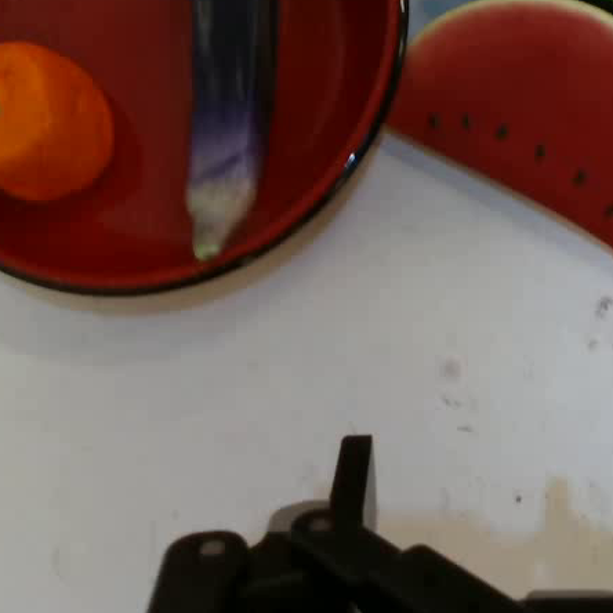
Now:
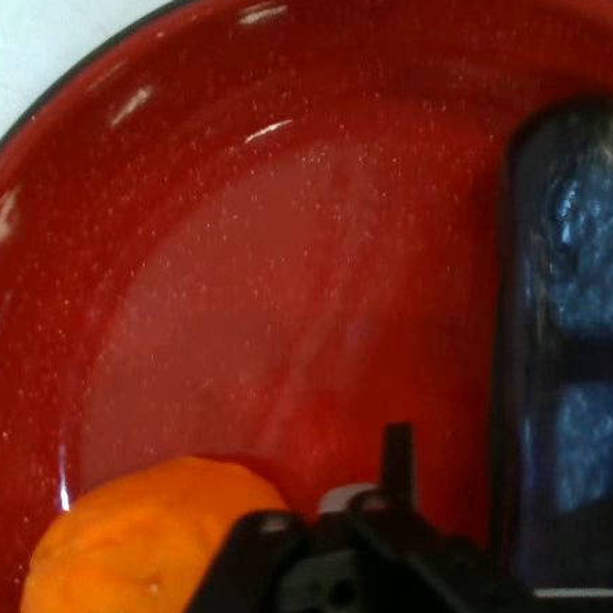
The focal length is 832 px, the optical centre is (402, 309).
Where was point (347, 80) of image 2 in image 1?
out of view
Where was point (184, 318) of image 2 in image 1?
[34, 6]
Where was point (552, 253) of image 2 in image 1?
out of view
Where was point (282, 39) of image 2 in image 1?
out of view
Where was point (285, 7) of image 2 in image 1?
out of view
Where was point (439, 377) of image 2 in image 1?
[179, 10]
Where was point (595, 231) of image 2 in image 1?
out of view
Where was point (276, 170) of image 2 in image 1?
out of view
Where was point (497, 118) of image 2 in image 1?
out of view
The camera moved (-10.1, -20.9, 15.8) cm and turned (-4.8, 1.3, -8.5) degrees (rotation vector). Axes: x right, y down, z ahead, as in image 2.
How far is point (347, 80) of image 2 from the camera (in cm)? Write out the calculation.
Same point in image 1: out of view, so can't triangulate
Estimated depth: about 23.0 cm
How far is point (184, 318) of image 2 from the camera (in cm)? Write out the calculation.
Same point in image 1: (34, 6)
Lens distortion: small
Corrected for the turn = (34, 6) rotated by (4.8, -1.3, 8.5) degrees = (53, -135)
Shift in y = -135 - 318 = -453 px
Pixels from centre = -135 - 309 = -444 px
Depth = (focal length * move down - pixels from centre * move ahead) / shift = (832 * (-20.9) - (-444) * 15.8) / (-453) = (-17388.8 - (-7015.2)) / (-453) = -10373.6 / (-453) = 22.9 cm
